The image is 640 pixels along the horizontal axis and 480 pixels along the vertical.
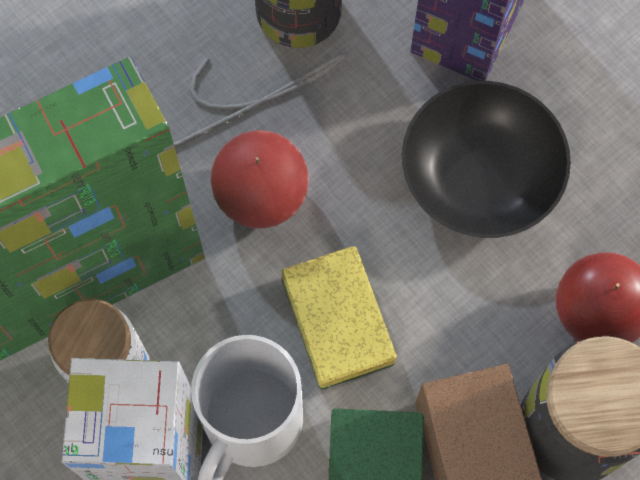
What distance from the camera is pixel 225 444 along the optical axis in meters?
0.93

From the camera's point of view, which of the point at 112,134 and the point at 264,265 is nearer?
the point at 112,134

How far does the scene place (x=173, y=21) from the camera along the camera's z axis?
1.14 m

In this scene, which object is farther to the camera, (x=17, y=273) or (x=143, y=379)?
(x=17, y=273)

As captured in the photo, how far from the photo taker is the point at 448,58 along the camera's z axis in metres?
1.11

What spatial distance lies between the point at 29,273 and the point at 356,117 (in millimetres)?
331

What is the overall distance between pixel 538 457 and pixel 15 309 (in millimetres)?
402

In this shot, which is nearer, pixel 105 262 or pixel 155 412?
pixel 155 412

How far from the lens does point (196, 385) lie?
3.051 ft

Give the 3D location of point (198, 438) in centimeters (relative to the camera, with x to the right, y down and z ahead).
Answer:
(-9.2, 15.0, 99.4)

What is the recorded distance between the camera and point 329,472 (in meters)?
0.98

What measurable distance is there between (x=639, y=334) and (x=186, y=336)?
1.160 ft

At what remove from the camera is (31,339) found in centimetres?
103.5

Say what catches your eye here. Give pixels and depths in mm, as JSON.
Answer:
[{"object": "jar", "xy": [586, 410], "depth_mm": 897}, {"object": "box", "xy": [131, 421], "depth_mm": 835}]

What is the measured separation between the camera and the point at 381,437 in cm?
98.8

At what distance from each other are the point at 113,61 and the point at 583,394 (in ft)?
1.62

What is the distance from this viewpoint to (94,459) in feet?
2.71

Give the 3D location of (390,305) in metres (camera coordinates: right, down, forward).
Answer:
(0.057, 0.053, 1.059)
